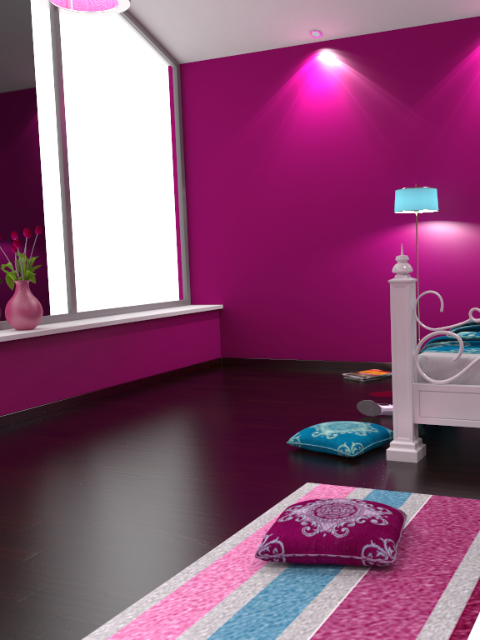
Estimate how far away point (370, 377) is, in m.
5.343
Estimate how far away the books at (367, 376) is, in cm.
535.3
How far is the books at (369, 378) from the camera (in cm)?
534.6
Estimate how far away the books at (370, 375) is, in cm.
534.0
